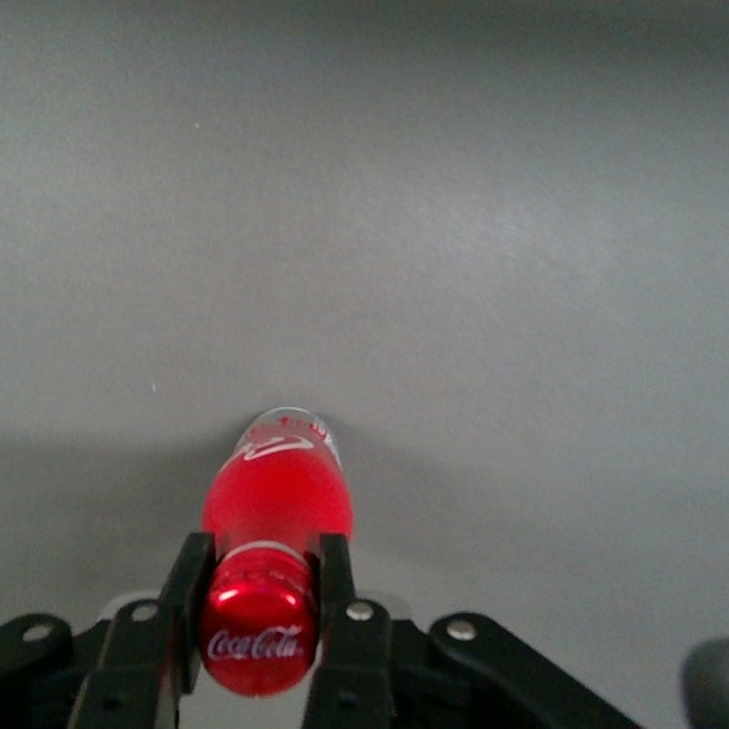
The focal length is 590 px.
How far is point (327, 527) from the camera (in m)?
0.163
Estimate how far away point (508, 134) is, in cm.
31.6
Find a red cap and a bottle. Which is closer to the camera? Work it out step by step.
Red cap: at (260, 629), depth ≈ 12.2 cm
Bottle: at (280, 494), depth ≈ 16.7 cm
Depths: 12.2 < 16.7
Closer to the camera: red cap
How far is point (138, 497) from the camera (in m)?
0.325
